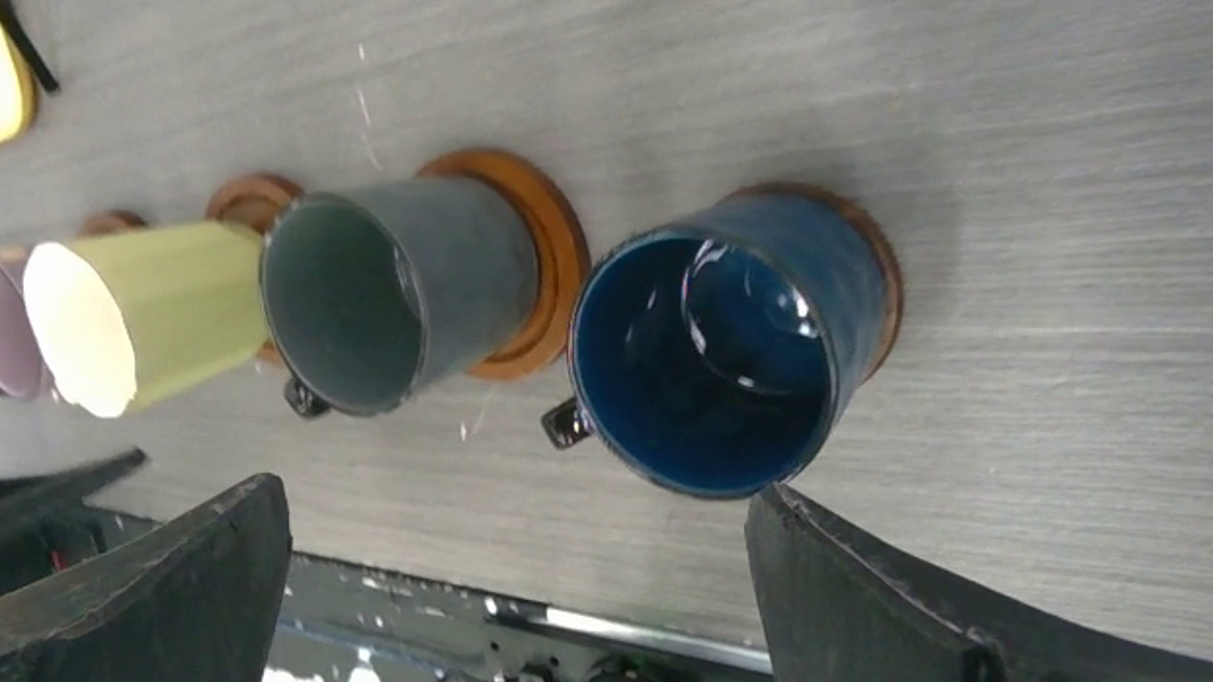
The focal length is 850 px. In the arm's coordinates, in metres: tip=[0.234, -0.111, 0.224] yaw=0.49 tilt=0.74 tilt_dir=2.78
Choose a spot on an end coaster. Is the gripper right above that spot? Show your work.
End coaster: pixel (534, 196)
Spot straight below the gripper: (813, 281)
Offset right in the image ≈ -0.120 m
Offset up in the image ≈ 0.026 m
Image right, in the arm's axes = (cos(yaw), sin(yaw)) = (cos(0.49), sin(0.49)) = (0.882, 0.471)
Image up, in the arm's axes = (-sin(yaw), cos(yaw)) = (-0.471, 0.882)
Move = offset right × image right + offset up × image up = -0.120 × (0.882, 0.471) + 0.026 × (-0.471, 0.882) = (-0.118, -0.034) m
New position = tip + move = (0.234, -0.111) + (-0.118, -0.034) = (0.116, -0.145) m
Distance to move = √((-0.118)² + (-0.034)²) = 0.123 m
Lined up (within 0.02 m)? 0.123 ≥ 0.02, so no
